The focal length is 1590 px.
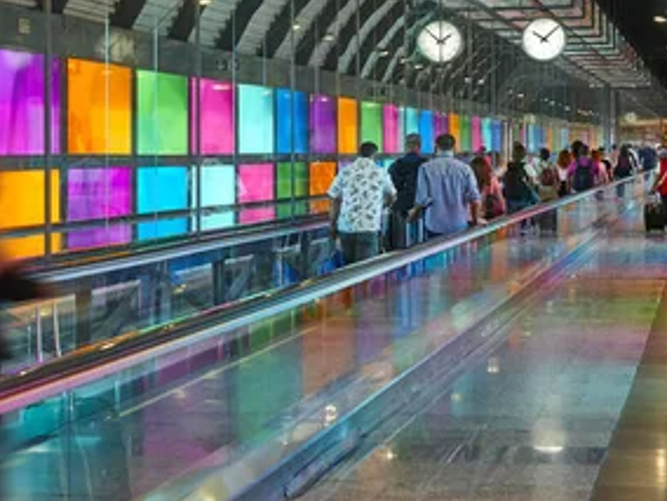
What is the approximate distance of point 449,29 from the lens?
2719 cm

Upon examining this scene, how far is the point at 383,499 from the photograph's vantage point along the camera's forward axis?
7.10 meters

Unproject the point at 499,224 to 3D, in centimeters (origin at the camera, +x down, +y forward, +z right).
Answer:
(-24, 1459, 150)

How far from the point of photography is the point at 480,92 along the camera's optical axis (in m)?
37.9

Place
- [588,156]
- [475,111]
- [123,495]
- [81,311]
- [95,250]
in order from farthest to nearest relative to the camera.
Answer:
[475,111] → [588,156] → [95,250] → [81,311] → [123,495]

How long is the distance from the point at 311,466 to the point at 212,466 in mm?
1291

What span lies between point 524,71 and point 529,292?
95.9 ft

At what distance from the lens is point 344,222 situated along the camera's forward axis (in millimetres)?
14416

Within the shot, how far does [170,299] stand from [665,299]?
590 centimetres

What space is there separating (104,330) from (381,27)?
15.4 meters

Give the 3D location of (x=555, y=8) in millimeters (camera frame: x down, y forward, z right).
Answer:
(-4868, 32137, 4460)

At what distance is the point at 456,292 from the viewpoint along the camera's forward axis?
40.7ft

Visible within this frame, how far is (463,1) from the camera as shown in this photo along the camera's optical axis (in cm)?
2931

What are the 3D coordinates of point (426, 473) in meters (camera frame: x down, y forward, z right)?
(1.05, 7.63, 0.44)

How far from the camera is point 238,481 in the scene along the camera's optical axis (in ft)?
21.9

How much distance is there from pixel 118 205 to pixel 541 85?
37.3 meters

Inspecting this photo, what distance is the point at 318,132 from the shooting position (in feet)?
69.1

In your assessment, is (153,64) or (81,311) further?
(153,64)

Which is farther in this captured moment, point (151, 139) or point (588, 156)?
point (588, 156)

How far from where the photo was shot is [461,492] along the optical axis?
722cm

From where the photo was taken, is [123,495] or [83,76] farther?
[83,76]

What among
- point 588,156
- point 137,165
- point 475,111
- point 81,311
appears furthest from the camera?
point 475,111

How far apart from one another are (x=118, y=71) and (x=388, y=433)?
576 cm
